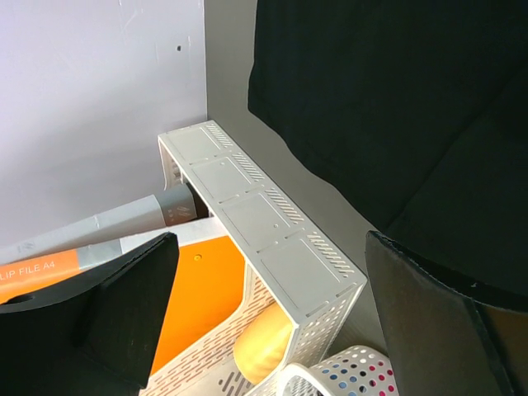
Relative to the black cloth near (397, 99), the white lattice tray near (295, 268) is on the left in the image.
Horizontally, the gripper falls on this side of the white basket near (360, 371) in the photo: left
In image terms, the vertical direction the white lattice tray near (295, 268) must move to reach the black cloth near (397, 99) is up.
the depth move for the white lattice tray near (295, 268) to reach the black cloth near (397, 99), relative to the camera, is closer
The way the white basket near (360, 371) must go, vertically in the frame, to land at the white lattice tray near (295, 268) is up.
